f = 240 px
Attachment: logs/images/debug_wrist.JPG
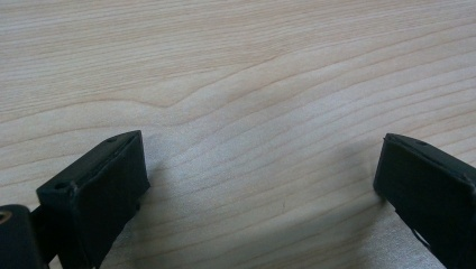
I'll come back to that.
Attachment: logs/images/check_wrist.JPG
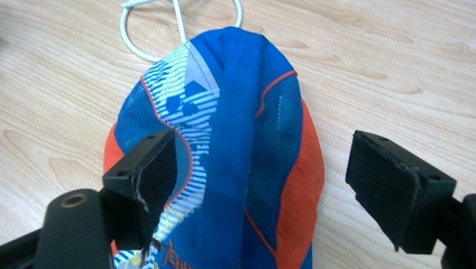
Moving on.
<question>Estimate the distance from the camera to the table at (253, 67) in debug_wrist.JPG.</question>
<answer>12.8 centimetres.</answer>
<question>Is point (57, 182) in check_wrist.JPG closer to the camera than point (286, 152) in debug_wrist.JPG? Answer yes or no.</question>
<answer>No.</answer>
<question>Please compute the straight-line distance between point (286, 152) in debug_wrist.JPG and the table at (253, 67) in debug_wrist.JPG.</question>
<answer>4.9 centimetres.</answer>
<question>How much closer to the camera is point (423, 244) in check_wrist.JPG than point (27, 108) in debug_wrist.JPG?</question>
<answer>4.7 centimetres.</answer>
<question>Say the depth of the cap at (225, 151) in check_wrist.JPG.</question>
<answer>12.1 centimetres.</answer>
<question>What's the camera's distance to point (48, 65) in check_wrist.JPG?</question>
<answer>25.9 centimetres.</answer>
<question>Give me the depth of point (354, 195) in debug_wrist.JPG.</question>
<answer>10.2 centimetres.</answer>
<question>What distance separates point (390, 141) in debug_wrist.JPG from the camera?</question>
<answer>7.7 centimetres.</answer>
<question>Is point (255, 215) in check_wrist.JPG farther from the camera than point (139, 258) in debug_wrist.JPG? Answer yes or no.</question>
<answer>Yes.</answer>
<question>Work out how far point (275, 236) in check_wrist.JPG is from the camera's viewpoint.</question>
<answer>14.7 centimetres.</answer>
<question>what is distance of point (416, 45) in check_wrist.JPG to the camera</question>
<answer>25.6 centimetres.</answer>
